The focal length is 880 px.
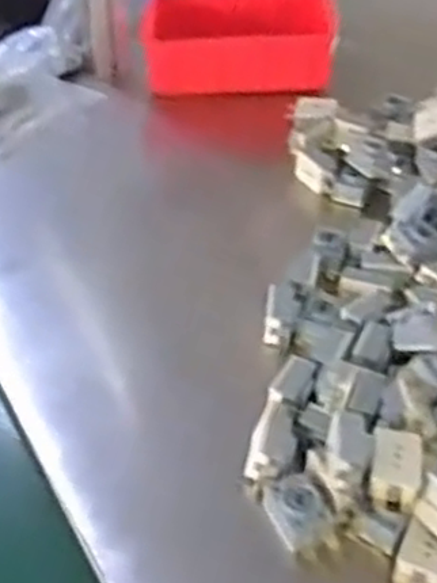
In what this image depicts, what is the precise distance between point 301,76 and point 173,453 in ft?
1.645

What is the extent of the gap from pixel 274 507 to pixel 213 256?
625mm

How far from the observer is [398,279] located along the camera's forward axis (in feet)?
2.211

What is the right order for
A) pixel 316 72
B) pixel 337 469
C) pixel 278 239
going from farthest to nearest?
pixel 278 239, pixel 316 72, pixel 337 469

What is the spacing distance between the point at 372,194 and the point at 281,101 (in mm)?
234

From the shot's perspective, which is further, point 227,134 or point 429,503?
point 227,134

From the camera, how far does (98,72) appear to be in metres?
0.988

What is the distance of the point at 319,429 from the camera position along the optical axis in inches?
21.73

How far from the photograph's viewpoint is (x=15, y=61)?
3.067 ft

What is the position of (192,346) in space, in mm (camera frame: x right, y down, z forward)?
(-35, 71, 1138)

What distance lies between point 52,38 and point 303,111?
300 millimetres

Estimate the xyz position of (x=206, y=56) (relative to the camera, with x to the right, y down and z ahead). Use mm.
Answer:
(-13, -256, 961)

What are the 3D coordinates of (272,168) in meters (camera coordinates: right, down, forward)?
(0.062, -0.144, 1.044)

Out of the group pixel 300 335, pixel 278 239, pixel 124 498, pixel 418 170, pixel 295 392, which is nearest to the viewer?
pixel 295 392

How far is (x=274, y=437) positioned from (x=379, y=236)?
0.231m

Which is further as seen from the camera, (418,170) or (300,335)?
(418,170)

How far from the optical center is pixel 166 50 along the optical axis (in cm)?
97.1

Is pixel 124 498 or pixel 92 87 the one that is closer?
pixel 92 87

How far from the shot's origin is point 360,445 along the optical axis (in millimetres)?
511

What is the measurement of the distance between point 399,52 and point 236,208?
1.337 ft

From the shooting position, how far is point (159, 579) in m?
1.141

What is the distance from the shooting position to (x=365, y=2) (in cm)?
133.9

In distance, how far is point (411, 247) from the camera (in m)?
0.676
